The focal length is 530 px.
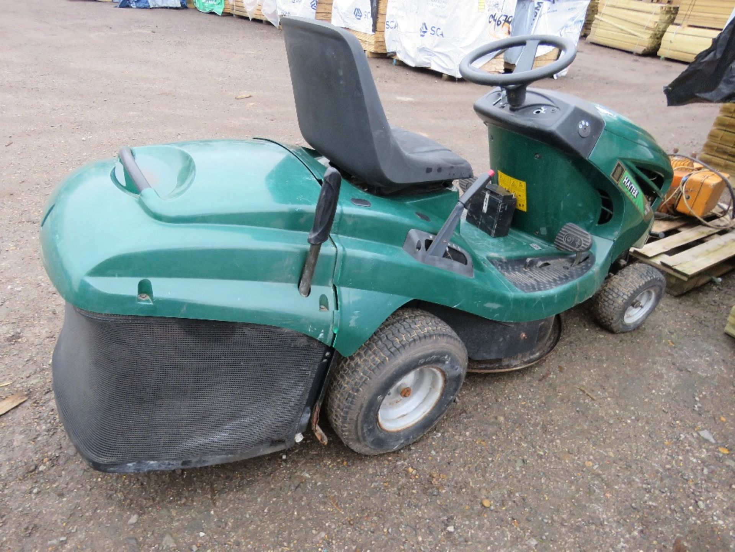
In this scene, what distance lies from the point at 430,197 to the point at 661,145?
18.2 ft

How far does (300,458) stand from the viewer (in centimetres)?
208

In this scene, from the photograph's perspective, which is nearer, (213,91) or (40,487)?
(40,487)

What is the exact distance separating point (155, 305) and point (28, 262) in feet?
7.06

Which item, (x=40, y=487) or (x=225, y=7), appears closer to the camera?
(x=40, y=487)

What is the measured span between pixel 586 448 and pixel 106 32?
34.4 feet

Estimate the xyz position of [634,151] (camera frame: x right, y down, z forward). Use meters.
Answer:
(1.29, -0.60, 2.55)

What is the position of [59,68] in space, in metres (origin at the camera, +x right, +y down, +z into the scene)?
(-4.13, -2.78, 7.05)

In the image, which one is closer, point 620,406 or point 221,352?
point 221,352

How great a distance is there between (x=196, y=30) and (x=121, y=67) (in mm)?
3777

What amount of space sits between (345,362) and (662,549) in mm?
1321

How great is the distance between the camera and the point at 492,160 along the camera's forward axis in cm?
284

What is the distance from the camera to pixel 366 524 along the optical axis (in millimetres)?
1873

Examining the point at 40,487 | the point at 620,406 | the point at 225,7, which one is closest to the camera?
the point at 40,487

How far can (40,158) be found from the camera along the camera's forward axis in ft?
14.3

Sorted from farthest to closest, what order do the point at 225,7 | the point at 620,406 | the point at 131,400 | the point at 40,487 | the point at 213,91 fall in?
the point at 225,7 → the point at 213,91 → the point at 620,406 → the point at 40,487 → the point at 131,400

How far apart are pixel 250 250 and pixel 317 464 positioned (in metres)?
0.99

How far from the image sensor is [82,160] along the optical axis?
14.4ft

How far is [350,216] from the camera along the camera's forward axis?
1.71m

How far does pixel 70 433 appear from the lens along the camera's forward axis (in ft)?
5.39

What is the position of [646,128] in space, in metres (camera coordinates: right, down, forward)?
(3.60, -1.90, 6.79)

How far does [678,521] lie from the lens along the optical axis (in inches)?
78.4

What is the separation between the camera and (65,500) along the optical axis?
1.84m
